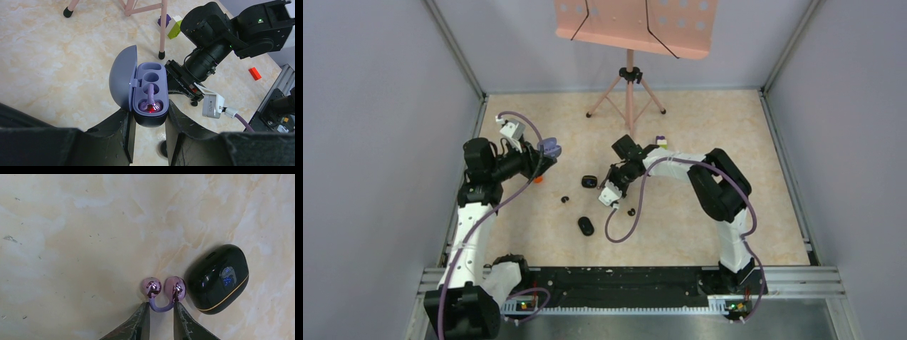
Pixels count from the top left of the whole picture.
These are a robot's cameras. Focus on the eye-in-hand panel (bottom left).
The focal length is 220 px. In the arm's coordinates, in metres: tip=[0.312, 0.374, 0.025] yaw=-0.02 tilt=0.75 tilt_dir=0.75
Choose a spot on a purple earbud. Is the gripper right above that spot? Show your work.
Purple earbud: pixel (153, 286)
Where the gripper would land: (156, 305)
Offset right in the picture ≈ -0.003 m
Offset up in the picture ≈ 0.016 m
Picture right, in the arm's axes = (cos(yaw), sin(yaw)) = (cos(-0.02), sin(-0.02)) = (1.000, -0.020)
Picture up, in the arm's axes = (-sin(yaw), cos(yaw)) = (0.020, 1.000)
Move = offset right × picture right + offset up × picture up = -0.003 × (1.000, -0.020) + 0.016 × (0.020, 1.000) = (-0.003, 0.016) m
Goal = tip + move = (0.312, 0.374) + (-0.003, 0.016) = (0.309, 0.390) m
Distance to move = √((-0.003)² + 0.016²) = 0.016 m
Lined up (within 0.02 m)? 0.016 < 0.02, so yes
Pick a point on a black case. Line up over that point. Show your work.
Black case: pixel (217, 278)
Where the gripper would land: (156, 305)
Offset right in the picture ≈ 0.039 m
Offset up in the picture ≈ 0.019 m
Picture right, in the arm's axes = (cos(yaw), sin(yaw)) = (cos(-0.02), sin(-0.02)) = (1.000, -0.020)
Picture up, in the arm's axes = (-sin(yaw), cos(yaw)) = (0.020, 1.000)
Move = offset right × picture right + offset up × picture up = 0.039 × (1.000, -0.020) + 0.019 × (0.020, 1.000) = (0.039, 0.018) m
Goal = tip + move = (0.312, 0.374) + (0.039, 0.018) = (0.351, 0.392) m
Distance to move = √(0.039² + 0.018²) = 0.043 m
Lined up before moving (within 0.02 m)? 0.043 ≥ 0.02, so no
